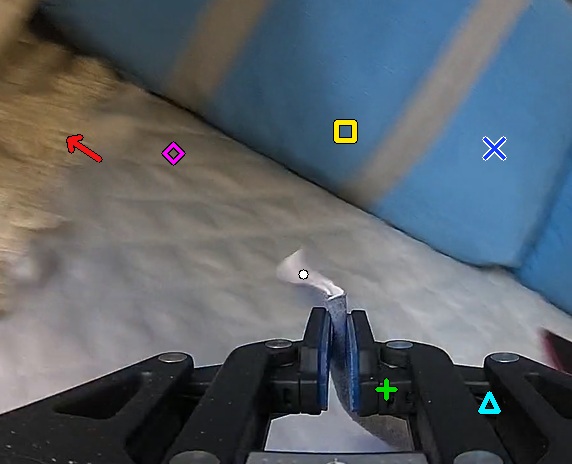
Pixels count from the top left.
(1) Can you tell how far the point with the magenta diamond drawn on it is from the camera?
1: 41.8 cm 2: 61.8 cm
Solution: 1
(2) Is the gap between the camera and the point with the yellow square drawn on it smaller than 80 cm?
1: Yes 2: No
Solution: 1
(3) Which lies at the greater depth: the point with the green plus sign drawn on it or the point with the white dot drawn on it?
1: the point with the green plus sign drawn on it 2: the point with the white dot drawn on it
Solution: 2
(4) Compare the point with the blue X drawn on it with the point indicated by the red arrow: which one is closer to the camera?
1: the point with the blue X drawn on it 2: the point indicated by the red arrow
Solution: 2
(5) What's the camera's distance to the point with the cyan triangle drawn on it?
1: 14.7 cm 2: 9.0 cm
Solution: 2
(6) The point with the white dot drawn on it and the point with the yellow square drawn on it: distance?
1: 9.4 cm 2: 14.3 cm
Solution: 2
